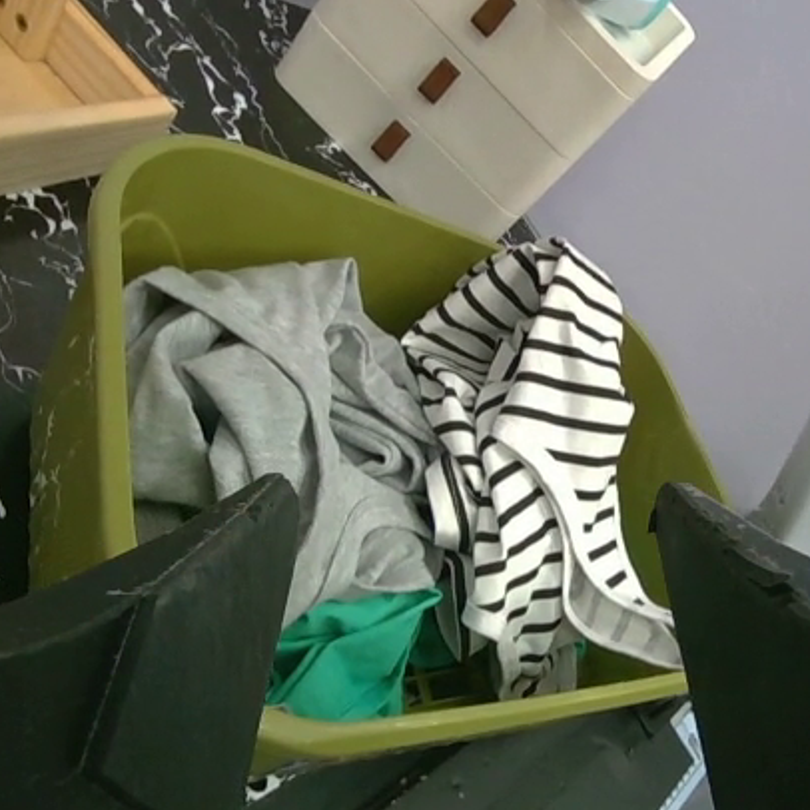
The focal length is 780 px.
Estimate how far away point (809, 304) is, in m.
0.86
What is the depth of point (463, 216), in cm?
75.8
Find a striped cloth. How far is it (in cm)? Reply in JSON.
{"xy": [517, 358], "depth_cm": 41.5}
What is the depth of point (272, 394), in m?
0.32
